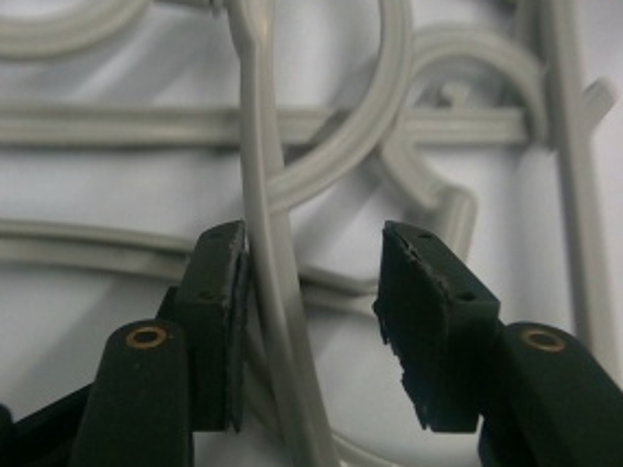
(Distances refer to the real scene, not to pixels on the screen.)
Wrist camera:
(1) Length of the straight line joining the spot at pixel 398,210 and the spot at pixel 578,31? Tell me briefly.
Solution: Approximately 10.3 centimeters.
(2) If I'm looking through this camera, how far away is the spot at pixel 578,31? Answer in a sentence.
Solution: It's about 18.0 centimeters away.
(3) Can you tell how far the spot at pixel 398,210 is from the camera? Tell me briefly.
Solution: Close to 14.7 centimeters.
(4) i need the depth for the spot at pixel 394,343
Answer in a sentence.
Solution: I'd say 9.7 centimeters.
